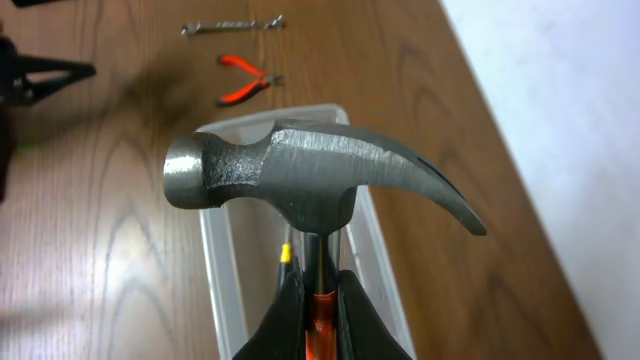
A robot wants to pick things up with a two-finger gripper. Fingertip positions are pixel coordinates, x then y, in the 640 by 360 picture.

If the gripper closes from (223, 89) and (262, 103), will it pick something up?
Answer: Yes

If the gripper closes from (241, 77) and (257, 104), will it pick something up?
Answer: Yes

